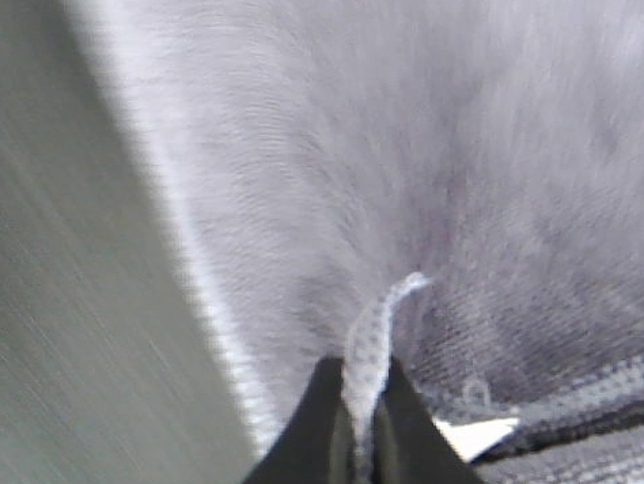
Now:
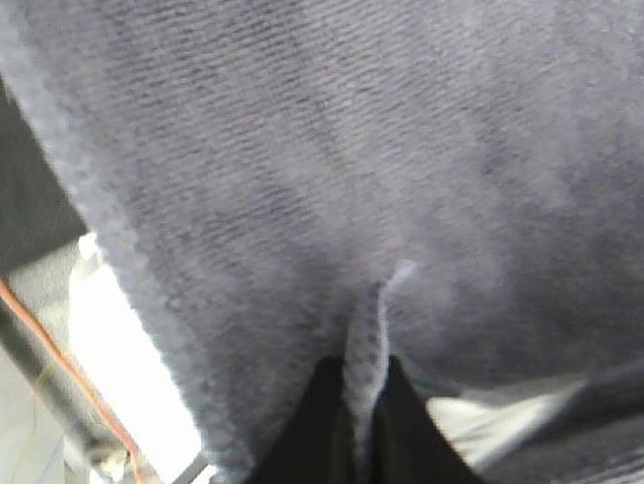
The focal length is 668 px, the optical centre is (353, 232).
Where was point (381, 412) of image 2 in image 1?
on the gripper
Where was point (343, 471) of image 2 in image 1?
on the gripper
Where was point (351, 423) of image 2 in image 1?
on the gripper
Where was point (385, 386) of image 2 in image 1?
on the gripper
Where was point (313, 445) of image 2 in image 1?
on the gripper
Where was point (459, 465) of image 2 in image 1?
on the gripper
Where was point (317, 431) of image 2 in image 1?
on the gripper
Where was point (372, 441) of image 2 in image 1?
on the gripper
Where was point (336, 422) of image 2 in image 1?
on the gripper
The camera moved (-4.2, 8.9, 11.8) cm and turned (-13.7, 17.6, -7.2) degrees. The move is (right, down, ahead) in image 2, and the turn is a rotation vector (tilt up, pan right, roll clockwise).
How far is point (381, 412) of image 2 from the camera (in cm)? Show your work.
In image 1: it moves with the camera, so can't triangulate
Estimated depth: about 9.6 cm
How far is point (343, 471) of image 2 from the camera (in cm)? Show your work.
In image 1: it moves with the camera, so can't triangulate
Estimated depth: about 8.3 cm
